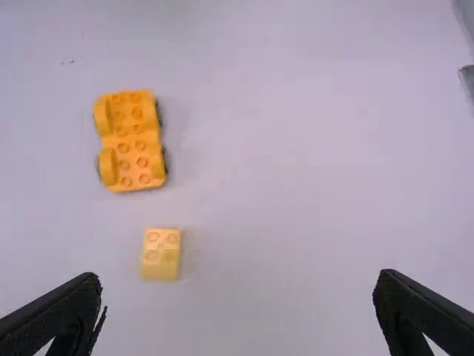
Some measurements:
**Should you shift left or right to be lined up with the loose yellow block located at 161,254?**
left

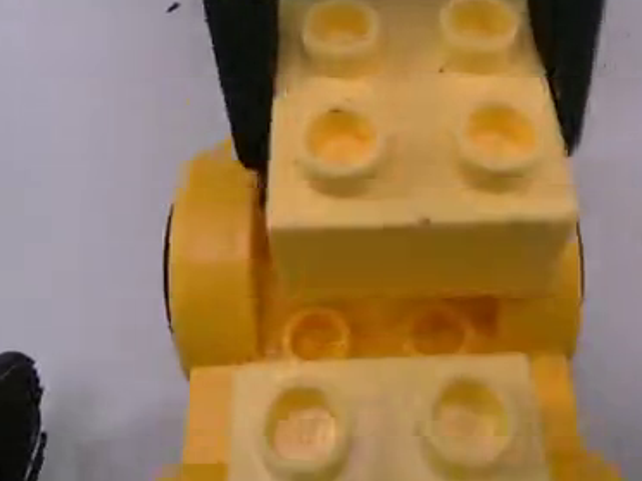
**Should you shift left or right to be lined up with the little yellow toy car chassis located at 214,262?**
left

